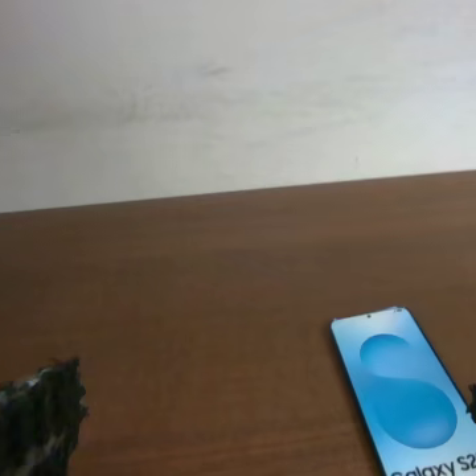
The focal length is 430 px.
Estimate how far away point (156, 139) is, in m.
0.58
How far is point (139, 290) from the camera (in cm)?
45.1
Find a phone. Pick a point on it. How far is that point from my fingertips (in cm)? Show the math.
Where the fingertips would meet: pixel (283, 391), depth ~ 9.5 cm
Phone: pixel (423, 429), depth ~ 29.6 cm
Forward = object depth - fingertip depth = 29.6 - 9.5 = 20.1 cm
Right of the fingertips ~ 9.5 cm
Down from the fingertips ~ 9.8 cm
Straight-line distance = sqrt(forward**2 + right**2 + down**2) = sqrt(20.1**2 + 9.5**2 + 9.8**2) = 24.3 cm
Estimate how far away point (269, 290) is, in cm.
43.7
